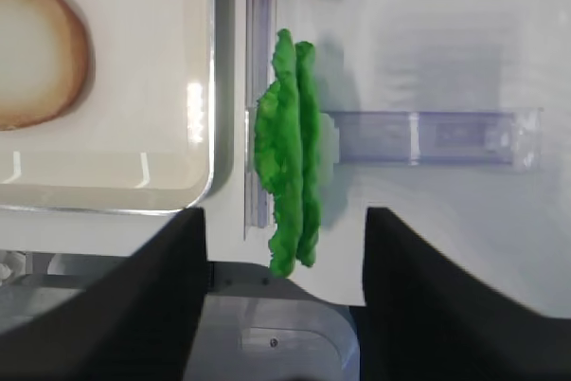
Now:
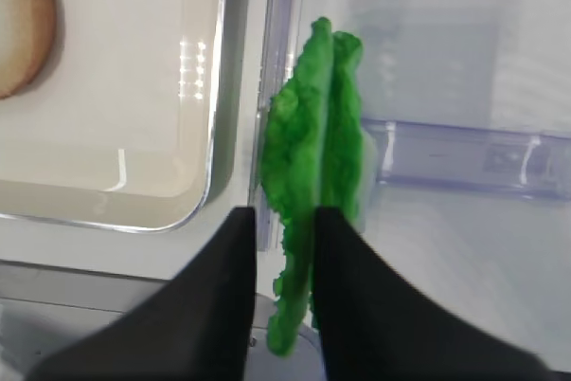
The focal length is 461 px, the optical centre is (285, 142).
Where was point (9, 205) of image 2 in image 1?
[59, 202]
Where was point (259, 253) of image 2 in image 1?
[258, 230]
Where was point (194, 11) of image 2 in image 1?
[193, 39]
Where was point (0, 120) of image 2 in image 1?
[48, 138]
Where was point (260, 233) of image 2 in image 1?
[260, 213]
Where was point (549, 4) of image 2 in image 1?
[470, 8]
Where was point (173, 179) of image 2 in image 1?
[186, 174]
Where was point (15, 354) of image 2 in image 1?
hidden
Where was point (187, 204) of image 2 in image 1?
[198, 191]
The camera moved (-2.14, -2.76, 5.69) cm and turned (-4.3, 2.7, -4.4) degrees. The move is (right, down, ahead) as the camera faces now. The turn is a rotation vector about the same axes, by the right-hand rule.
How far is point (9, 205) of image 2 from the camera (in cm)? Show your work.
In image 1: (59, 202)
Lens distortion: small
Corrected for the turn = (59, 202) rotated by (4.3, -2.7, 4.4) degrees = (30, 150)
Shift in y = 150 - 205 = -55 px
Pixels from centre = 150 - 142 = 8 px
Depth = (focal length * move down - pixels from centre * move ahead) / shift = (461 * (-2.76) - 8 * 5.69) / (-55) = (-1272.36 - 45.52) / (-55) = -1317.88 / (-55) = 24.0 cm
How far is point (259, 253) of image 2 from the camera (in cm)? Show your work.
In image 1: (258, 230)
Lens distortion: small
Corrected for the turn = (258, 230) rotated by (4.3, -2.7, 4.4) degrees = (231, 192)
Shift in y = 192 - 253 = -61 px
Pixels from centre = 192 - 142 = 50 px
Depth = (focal length * move down - pixels from centre * move ahead) / shift = (461 * (-2.76) - 50 * 5.69) / (-61) = (-1272.36 - 284.5) / (-61) = -1556.86 / (-61) = 25.5 cm
